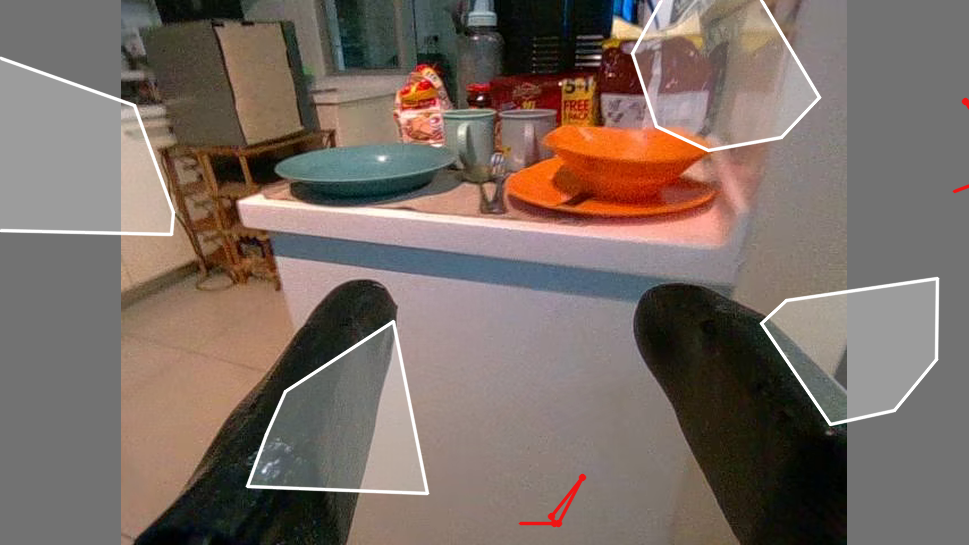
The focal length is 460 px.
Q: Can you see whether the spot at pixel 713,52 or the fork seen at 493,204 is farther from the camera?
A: the spot at pixel 713,52
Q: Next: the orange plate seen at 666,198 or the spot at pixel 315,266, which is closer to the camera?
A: the orange plate seen at 666,198
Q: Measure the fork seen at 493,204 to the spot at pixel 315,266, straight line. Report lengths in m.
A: 0.239 m
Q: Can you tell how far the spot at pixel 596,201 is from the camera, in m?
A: 0.483 m
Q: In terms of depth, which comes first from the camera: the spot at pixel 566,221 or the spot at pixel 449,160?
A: the spot at pixel 566,221
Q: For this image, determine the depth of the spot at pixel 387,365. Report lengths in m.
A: 0.100 m
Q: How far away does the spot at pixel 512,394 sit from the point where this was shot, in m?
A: 0.544 m
